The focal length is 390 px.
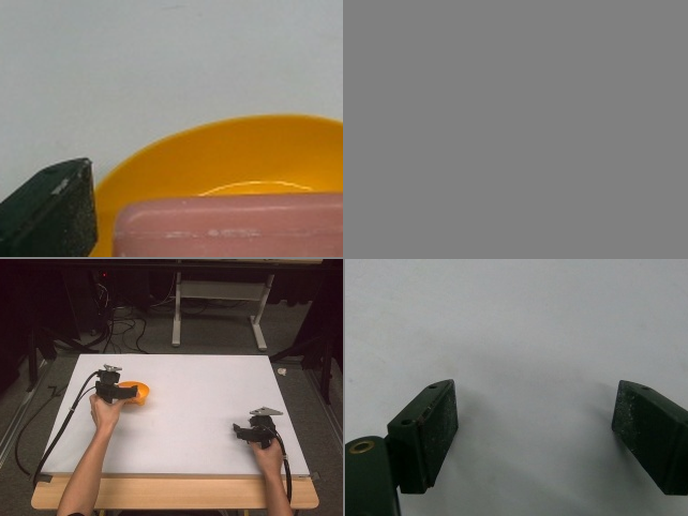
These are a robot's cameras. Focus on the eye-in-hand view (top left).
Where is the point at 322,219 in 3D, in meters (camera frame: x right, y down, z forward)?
(0.042, 0.026, 0.104)

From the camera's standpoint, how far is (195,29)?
0.882ft

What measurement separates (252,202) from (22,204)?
6.3 cm

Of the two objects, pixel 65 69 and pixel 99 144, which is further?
pixel 65 69

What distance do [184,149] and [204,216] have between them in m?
0.05

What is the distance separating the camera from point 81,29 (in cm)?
27.3

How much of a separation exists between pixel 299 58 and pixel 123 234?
187mm

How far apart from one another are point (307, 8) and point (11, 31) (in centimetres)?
20.4

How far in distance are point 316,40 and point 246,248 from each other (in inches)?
7.76

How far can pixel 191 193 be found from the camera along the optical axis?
164mm

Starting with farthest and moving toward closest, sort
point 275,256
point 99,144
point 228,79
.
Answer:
point 228,79 → point 99,144 → point 275,256

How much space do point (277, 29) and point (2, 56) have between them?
18.0cm

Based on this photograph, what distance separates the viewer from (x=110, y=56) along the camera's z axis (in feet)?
0.84

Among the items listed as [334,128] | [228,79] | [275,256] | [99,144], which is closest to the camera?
[275,256]

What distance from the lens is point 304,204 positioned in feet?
0.35

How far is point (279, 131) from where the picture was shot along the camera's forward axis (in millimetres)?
158

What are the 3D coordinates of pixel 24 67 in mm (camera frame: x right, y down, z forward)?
(-90, -37, 255)

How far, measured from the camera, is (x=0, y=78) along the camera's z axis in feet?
0.82

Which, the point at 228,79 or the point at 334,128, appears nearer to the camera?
the point at 334,128

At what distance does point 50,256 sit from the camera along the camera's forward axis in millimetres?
73

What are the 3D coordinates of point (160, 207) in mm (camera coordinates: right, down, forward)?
(-3, 23, 112)

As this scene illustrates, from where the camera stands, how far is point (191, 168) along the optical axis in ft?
0.52

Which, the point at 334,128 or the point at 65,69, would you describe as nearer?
the point at 334,128
